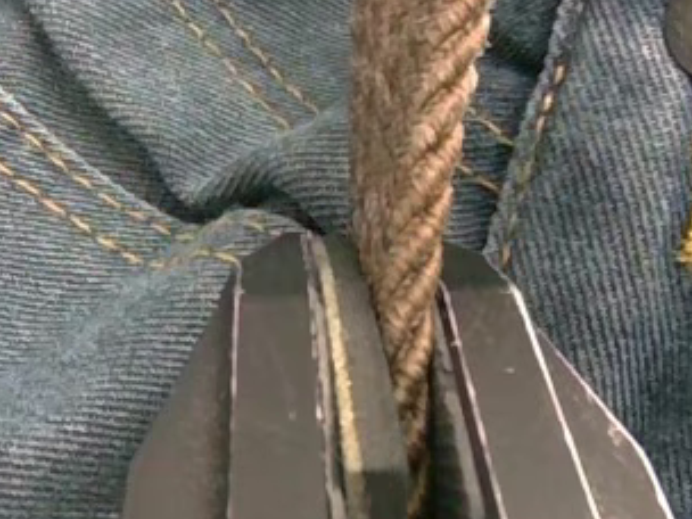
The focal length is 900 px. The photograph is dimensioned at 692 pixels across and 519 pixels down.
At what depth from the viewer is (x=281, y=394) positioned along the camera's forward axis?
6.6 cm

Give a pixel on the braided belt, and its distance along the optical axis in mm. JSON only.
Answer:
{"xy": [417, 60], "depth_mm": 75}

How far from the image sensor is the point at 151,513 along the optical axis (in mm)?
61

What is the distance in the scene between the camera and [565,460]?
0.063 metres

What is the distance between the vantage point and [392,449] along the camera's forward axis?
0.210ft

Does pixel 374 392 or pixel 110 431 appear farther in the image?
pixel 110 431

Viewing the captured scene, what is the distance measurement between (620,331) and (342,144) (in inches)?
1.63

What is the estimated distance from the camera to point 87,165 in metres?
0.129

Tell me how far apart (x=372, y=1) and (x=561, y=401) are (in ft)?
0.140

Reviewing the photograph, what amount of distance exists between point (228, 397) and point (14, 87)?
8.7 cm

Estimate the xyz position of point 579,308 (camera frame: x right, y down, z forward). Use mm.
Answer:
(24, 5, 96)

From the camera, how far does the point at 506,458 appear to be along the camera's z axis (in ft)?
0.206

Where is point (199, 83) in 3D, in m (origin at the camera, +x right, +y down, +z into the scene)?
(-0.023, -0.027, 0.136)

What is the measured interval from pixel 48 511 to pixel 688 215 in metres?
0.074

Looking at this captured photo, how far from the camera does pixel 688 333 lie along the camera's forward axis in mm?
92

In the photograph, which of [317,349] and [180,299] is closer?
[317,349]

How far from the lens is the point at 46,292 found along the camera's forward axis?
0.119 metres

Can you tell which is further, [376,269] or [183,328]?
[183,328]
